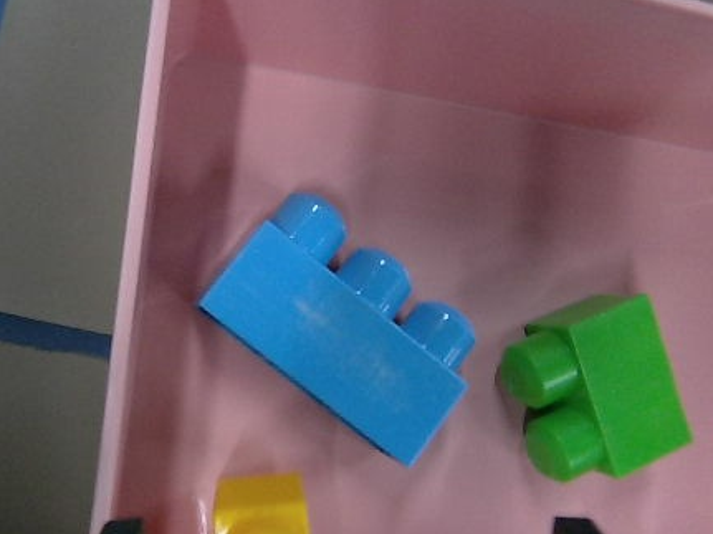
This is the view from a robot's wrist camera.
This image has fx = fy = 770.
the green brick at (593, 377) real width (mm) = 56
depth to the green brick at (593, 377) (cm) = 28.9
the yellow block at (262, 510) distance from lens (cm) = 25.1
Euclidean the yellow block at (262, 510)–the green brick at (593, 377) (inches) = 5.3
